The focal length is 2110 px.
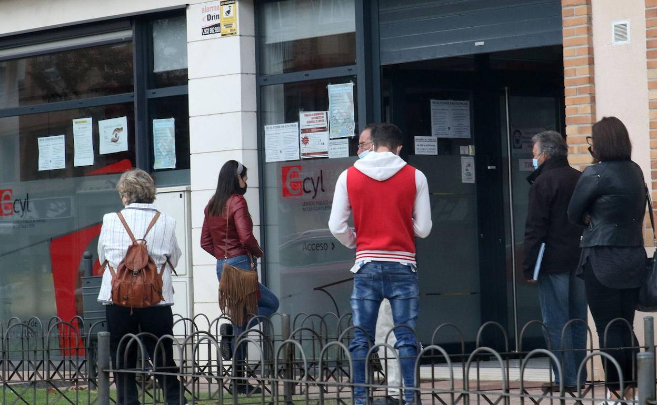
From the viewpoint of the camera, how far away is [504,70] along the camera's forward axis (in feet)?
66.4

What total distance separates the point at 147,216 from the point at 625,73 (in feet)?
12.4

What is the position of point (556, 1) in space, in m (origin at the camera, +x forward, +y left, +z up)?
(16.42, -1.78, 1.57)

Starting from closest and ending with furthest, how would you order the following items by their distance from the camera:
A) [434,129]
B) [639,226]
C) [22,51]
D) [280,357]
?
[639,226], [280,357], [434,129], [22,51]

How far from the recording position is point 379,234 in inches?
502

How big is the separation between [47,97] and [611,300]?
11.3 m

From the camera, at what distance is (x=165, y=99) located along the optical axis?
2112 cm

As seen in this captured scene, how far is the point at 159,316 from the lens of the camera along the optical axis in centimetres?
1391

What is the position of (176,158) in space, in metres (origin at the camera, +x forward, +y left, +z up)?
(21.00, 1.51, 0.44)

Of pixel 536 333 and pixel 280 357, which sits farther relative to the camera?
pixel 536 333

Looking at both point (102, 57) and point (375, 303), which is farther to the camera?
point (102, 57)

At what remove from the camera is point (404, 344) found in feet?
40.2

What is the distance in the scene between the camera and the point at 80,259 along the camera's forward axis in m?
22.3

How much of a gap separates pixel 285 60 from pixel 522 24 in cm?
358

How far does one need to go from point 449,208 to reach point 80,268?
184 inches

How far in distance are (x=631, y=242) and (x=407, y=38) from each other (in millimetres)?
5887

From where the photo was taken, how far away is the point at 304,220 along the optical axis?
767 inches

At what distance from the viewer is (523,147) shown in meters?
20.4

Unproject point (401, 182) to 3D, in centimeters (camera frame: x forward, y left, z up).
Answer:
(1284, -45, 12)

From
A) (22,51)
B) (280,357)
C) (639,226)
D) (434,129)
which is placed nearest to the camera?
(639,226)

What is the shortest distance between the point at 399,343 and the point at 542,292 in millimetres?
2786

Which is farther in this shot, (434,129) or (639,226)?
(434,129)

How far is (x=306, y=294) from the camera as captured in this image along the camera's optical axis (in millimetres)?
19484
